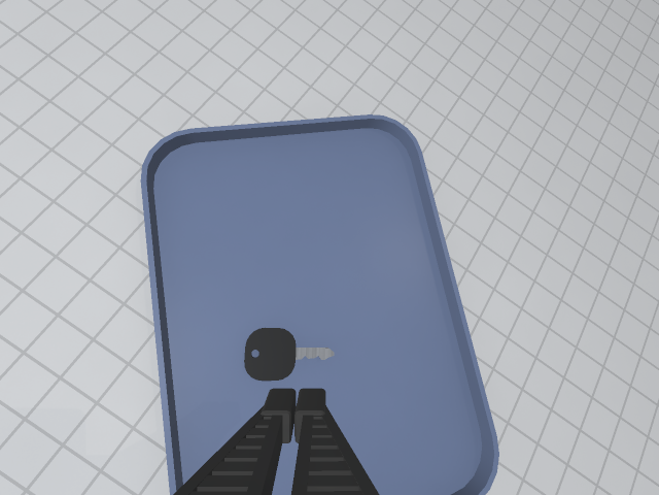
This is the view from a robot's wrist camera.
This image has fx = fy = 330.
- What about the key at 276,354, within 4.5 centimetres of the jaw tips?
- nope
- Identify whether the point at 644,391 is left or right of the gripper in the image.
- right
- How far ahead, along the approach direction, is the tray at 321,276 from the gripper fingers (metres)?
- about 0.076 metres
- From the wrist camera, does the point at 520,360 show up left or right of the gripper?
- right
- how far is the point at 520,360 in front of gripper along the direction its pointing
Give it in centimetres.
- about 8.5 centimetres
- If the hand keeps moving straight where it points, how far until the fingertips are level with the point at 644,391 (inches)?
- about 3.6 inches
